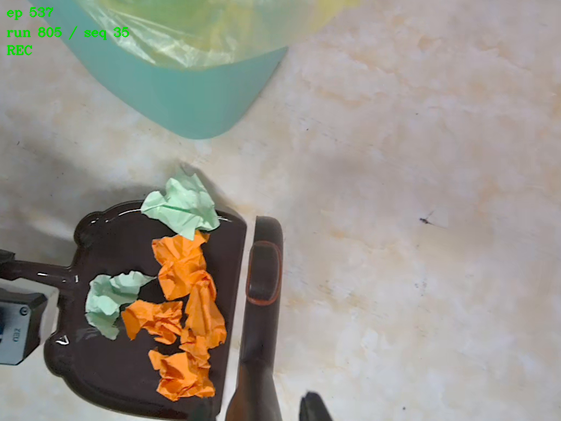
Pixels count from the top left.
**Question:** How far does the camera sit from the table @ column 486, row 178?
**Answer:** about 379 millimeters

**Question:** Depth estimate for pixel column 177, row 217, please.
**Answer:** about 316 millimeters

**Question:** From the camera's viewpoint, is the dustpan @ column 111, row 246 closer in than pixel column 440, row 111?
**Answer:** yes

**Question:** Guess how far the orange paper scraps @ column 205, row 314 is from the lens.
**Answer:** about 311 millimeters

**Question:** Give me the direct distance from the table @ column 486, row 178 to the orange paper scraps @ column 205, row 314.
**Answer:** about 298 millimeters

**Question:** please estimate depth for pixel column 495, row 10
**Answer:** about 421 millimeters

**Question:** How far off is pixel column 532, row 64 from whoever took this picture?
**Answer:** about 410 millimeters

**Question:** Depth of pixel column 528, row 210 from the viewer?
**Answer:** about 375 millimeters

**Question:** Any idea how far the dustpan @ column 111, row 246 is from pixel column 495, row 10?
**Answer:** about 468 millimeters

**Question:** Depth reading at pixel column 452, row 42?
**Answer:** about 409 millimeters

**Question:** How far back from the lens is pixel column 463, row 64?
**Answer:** about 404 millimeters

